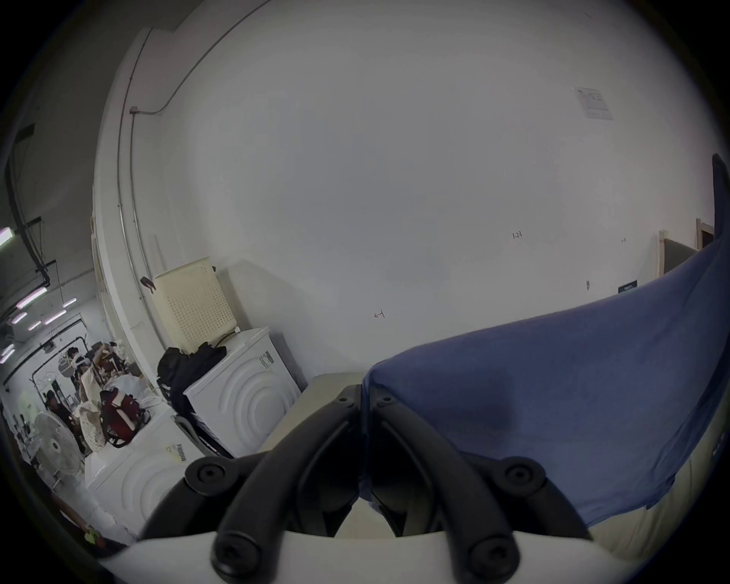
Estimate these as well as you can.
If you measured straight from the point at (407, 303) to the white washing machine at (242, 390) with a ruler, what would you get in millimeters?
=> The distance is about 848 millimetres.
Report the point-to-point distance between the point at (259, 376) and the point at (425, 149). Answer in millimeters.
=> About 1234 millimetres apart.
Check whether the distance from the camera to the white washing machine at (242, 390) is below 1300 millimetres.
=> Yes.
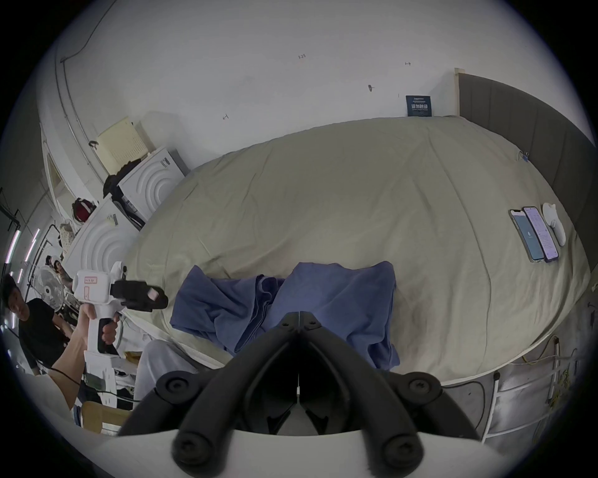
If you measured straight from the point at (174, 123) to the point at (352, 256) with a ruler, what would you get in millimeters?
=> The distance is about 1676 millimetres.
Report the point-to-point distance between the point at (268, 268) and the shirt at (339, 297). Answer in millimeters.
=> About 170 millimetres apart.
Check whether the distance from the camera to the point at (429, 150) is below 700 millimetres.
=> Yes.
